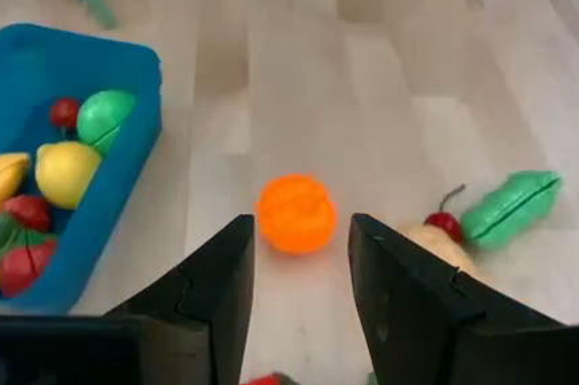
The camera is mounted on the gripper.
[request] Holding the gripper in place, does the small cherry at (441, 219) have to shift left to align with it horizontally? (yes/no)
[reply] yes
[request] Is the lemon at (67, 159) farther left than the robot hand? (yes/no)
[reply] yes
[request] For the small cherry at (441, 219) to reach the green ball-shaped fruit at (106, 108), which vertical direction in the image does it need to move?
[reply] up
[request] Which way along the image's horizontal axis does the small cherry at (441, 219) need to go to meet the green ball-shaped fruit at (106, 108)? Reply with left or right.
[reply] left
